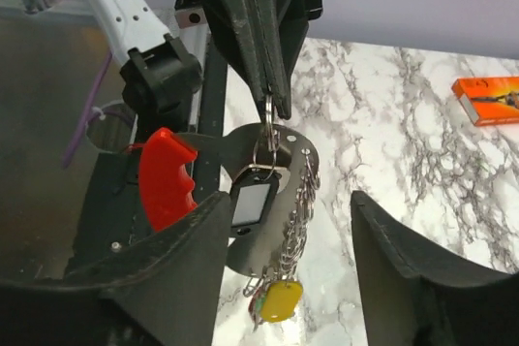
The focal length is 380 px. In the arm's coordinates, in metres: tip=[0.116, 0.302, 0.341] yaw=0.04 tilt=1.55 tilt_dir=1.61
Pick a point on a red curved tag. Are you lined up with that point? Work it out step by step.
Red curved tag: at (165, 183)
Going straight down, the gripper lands at: (279, 228)
Offset right in the picture ~ -0.056 m
Offset up in the picture ~ 0.027 m
Picture right, in the arm's axes = (cos(yaw), sin(yaw)) = (cos(0.04), sin(0.04)) = (0.999, 0.040)
Picture up, in the arm's axes = (-sin(yaw), cos(yaw)) = (-0.040, 0.999)
Move = offset right * picture right + offset up * picture up = -0.056 * (0.999, 0.040) + 0.027 * (-0.040, 0.999) = (-0.057, 0.025) m
Goal = tip + move = (0.116, 0.302) + (-0.057, 0.025) = (0.059, 0.327) m
Length of the move = sqrt((-0.057)**2 + 0.025**2) = 0.062 m
Lined up (within 0.02 m)? 0.062 >= 0.02, so no
